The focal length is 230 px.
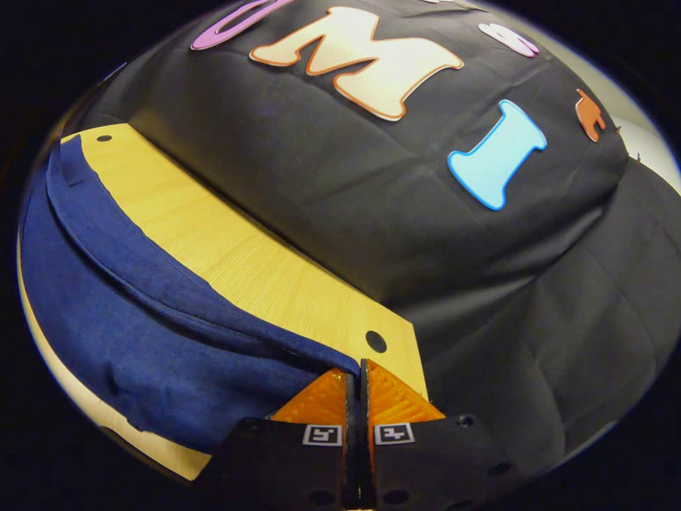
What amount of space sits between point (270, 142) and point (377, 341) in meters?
0.439

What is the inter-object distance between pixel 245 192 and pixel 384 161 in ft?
0.872

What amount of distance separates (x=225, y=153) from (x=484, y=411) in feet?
3.107

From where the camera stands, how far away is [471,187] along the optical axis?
1.106 feet

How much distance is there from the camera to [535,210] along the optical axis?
1.182 ft

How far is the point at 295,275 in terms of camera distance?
42.2cm

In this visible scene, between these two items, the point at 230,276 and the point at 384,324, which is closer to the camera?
the point at 230,276

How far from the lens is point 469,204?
1.164ft

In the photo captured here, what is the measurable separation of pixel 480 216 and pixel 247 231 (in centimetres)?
45.4

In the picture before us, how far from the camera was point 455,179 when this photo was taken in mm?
331

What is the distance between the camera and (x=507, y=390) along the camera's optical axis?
0.397m

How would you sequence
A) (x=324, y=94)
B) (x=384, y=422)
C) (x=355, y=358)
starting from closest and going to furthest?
1. (x=384, y=422)
2. (x=324, y=94)
3. (x=355, y=358)

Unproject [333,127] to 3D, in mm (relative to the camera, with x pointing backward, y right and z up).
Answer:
(-285, -15, 212)

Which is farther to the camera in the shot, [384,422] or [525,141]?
[525,141]

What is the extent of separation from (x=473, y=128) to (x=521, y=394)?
0.733m

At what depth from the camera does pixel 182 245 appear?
0.300 metres

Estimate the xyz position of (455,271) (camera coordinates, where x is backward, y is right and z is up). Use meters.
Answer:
(-0.459, 0.254, -0.039)

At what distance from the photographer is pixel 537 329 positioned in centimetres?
43.3

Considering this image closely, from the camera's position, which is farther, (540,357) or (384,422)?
(540,357)

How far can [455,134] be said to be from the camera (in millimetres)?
291

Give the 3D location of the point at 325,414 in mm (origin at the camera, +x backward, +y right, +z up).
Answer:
(-76, -8, -77)

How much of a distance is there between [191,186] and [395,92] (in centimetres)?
44.5

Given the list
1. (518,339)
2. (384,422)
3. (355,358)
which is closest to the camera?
(384,422)
